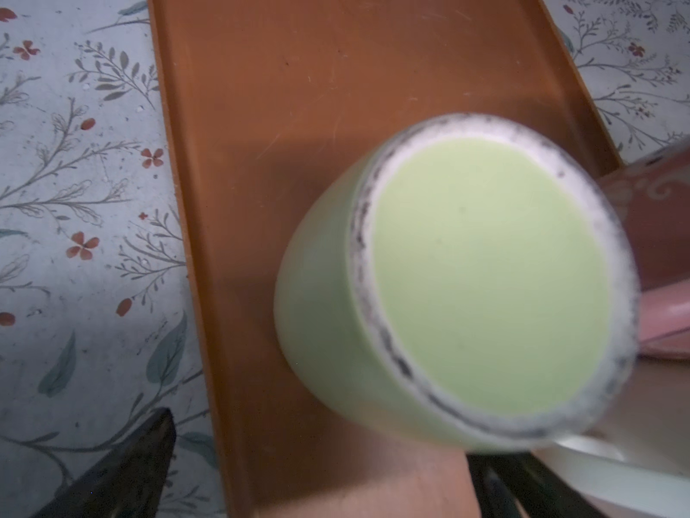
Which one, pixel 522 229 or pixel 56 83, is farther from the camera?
pixel 56 83

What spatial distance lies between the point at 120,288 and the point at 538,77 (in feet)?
0.976

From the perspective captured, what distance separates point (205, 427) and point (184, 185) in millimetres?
110

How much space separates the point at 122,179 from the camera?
14.3 cm

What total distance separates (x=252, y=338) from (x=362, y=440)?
69 mm

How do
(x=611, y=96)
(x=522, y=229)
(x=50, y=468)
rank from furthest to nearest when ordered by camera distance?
(x=611, y=96), (x=50, y=468), (x=522, y=229)

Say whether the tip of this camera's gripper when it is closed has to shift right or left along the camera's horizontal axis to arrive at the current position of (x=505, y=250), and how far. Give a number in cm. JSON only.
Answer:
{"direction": "right", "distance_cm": 4.4}

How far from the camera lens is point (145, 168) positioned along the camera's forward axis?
0.147 meters

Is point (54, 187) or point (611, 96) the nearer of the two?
point (54, 187)

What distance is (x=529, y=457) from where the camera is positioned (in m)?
0.076

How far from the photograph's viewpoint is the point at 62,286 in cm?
12.5

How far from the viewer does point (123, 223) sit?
0.138 meters

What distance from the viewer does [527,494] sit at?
0.071 m

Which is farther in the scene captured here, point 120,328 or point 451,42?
point 451,42

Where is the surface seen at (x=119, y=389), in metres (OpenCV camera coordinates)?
(-0.102, 0.055, 0.122)

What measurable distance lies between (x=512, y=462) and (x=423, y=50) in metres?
0.222

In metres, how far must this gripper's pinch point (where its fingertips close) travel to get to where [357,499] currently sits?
0.067

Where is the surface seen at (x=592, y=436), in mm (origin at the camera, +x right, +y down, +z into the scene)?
(114, 77, 146)

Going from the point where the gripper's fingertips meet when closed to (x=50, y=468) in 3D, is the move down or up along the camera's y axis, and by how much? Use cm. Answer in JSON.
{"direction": "down", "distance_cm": 3.1}

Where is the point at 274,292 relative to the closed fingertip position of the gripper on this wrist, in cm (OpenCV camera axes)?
(-2.3, -3.7, 3.8)

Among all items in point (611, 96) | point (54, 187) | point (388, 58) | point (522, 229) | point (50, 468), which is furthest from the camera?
point (611, 96)

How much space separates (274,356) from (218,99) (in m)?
0.138

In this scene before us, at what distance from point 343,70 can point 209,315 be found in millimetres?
160

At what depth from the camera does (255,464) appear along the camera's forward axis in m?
0.126

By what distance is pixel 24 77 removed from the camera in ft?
0.468

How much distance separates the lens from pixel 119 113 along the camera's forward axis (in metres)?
0.150

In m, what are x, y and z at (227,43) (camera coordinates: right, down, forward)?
(-0.072, -0.123, 0.172)
